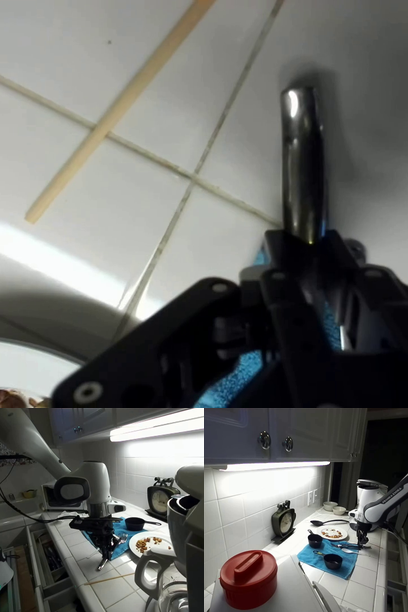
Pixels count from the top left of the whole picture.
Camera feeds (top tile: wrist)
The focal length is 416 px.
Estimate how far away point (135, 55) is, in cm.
16.2
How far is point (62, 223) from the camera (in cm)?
18.8
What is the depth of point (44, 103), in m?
0.17
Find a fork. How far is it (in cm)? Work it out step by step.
Location: (304, 169)
Edge pixels: (301, 85), (305, 242)
Size in the image = √((305 - 301)² + (242 - 85)²) = 157 px
True size ≈ 6.0 cm
Depth = focal length × true size / size in the image = 416 × 6.0 / 157 = 15.9 cm
